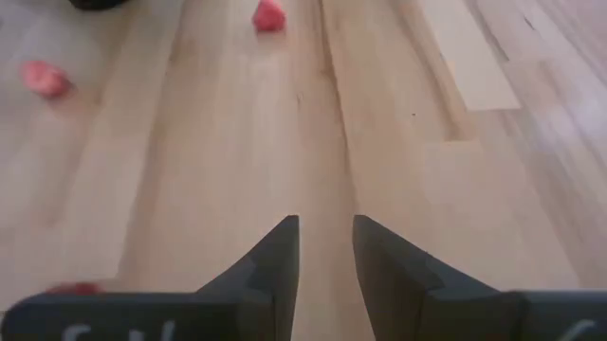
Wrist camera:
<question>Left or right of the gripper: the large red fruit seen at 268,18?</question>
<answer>Left.</answer>
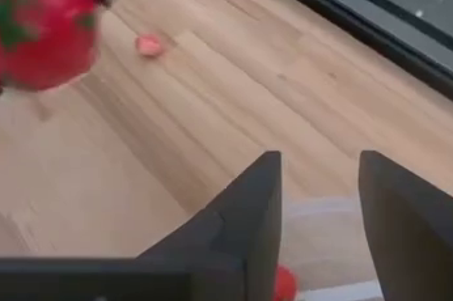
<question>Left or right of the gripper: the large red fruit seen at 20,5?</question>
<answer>Left.</answer>
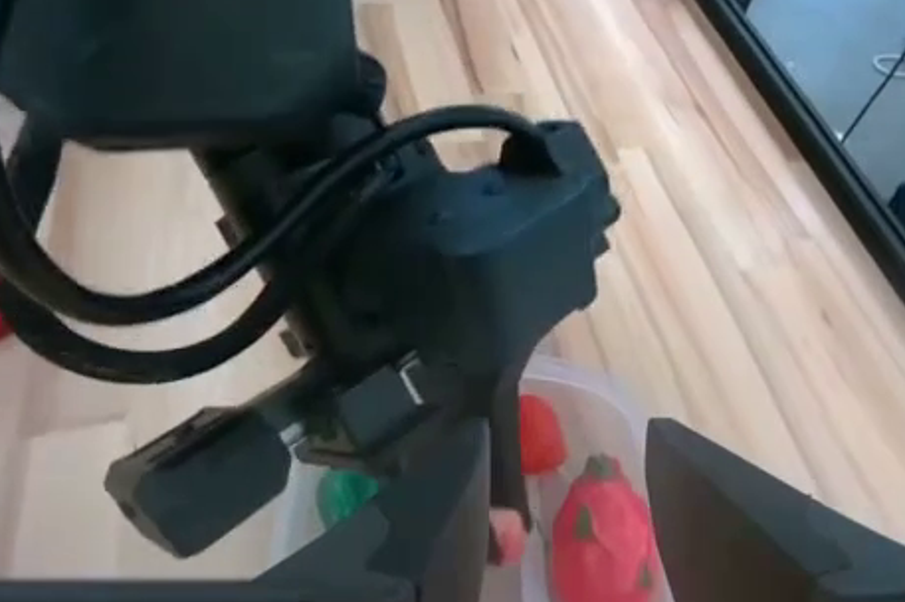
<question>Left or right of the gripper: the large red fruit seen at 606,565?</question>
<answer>Right.</answer>
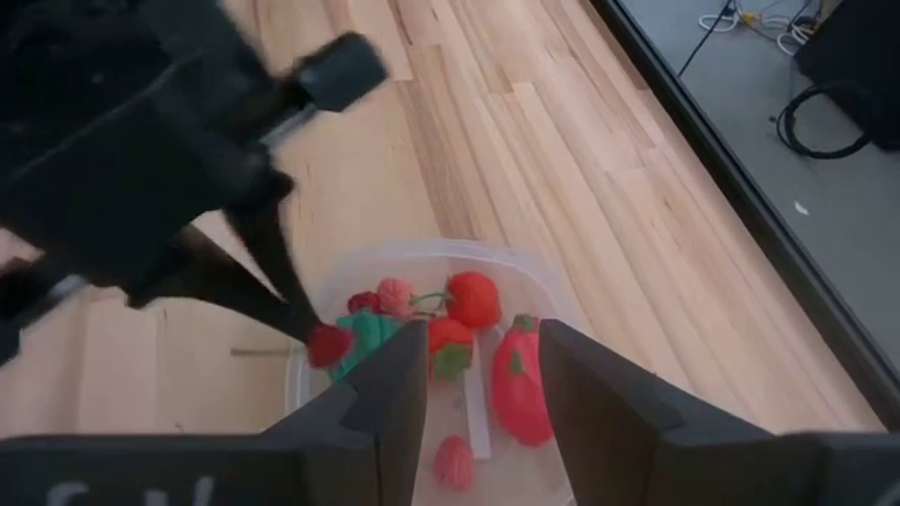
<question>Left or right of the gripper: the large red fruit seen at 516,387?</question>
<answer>Right.</answer>
